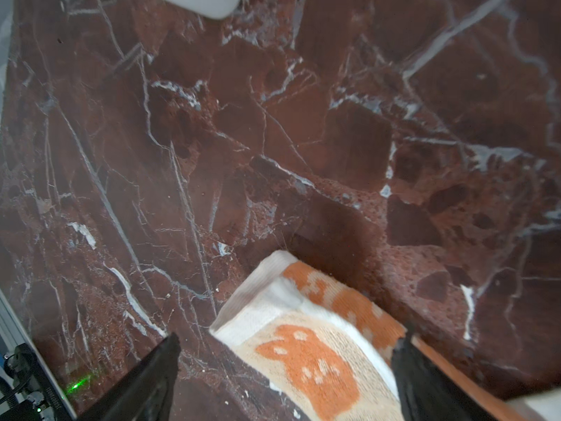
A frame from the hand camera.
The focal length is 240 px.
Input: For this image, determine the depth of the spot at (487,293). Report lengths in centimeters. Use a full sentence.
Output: The camera sees the spot at (487,293) at a depth of 11.5 cm.
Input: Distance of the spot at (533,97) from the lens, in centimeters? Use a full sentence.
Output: Measured from the camera, the spot at (533,97) is 10.2 cm away.
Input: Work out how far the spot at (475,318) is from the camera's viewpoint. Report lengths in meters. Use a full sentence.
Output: The depth of the spot at (475,318) is 0.118 m.
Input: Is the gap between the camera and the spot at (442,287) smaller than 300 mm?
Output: yes
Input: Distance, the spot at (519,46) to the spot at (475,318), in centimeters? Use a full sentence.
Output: The estimated distance from the spot at (475,318) to the spot at (519,46) is 11.9 cm.
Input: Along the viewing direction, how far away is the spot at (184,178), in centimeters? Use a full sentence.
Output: The range from the camera to the spot at (184,178) is 19.2 cm.
